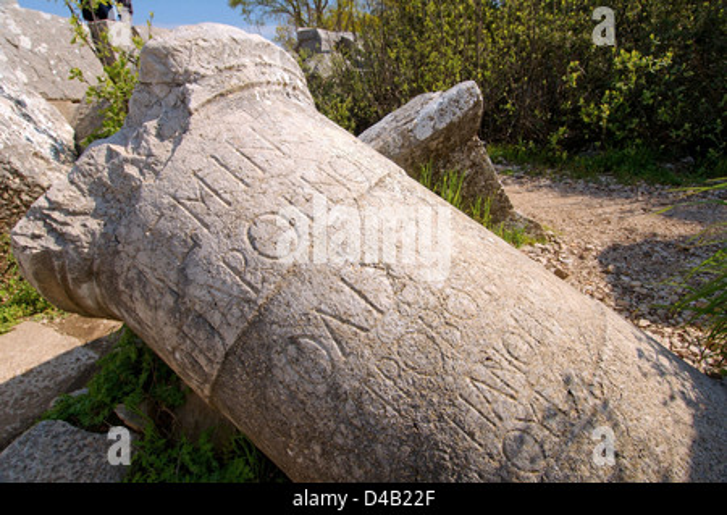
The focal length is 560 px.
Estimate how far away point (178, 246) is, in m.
0.94
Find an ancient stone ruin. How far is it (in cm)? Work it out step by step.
Position in the image: (446, 146)
Opposite edges: (399, 108), (542, 230)
Span in the image = √((542 - 399)² + (230 - 108)²) = 188 px
True span ≈ 62.9 cm
Depth = focal length · true span / span in the image = 560 · 62.9 / 188 = 187.4 cm
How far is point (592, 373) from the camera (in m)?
0.91
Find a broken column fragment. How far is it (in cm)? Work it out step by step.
Position in the image: (348, 305)
Opposite edges: (81, 160), (721, 480)
Span in the image = √((721 - 81)² + (480 - 160)²) = 716 px
True span ≈ 119.8 cm
Depth = focal length · true span / span in the image = 560 · 119.8 / 716 = 93.7 cm
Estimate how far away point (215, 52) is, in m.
1.09
